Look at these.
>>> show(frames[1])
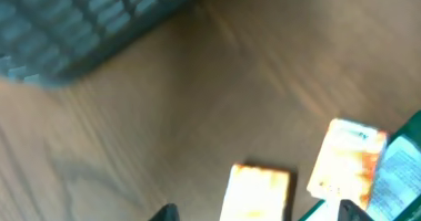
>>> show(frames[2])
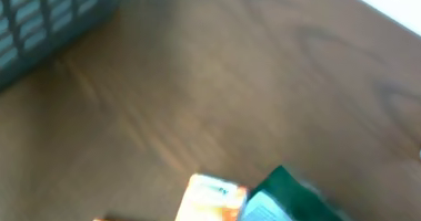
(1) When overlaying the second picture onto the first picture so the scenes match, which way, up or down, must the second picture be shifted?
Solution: Up.
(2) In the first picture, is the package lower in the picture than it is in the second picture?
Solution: No.
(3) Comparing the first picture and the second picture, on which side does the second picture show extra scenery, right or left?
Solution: Right.
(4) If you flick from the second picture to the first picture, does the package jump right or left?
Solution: Right.
